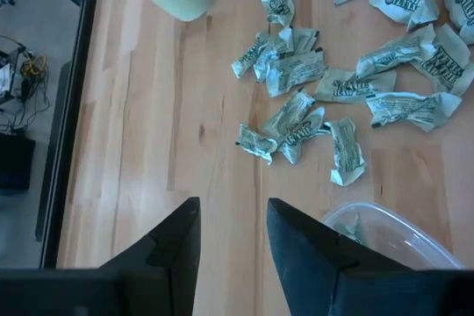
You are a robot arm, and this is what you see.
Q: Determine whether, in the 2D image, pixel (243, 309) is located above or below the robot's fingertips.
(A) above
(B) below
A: (B)
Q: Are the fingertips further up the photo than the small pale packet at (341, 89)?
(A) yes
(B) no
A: (B)
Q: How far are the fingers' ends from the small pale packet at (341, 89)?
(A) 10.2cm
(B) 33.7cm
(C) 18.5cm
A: (C)
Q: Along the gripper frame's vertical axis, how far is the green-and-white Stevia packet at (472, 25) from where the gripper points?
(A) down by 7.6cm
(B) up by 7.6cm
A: (B)
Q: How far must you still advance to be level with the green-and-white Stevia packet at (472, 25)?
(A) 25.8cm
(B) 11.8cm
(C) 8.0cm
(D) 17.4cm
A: (B)
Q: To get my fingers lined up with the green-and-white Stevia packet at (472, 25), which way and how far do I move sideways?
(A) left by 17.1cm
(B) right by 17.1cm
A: (B)
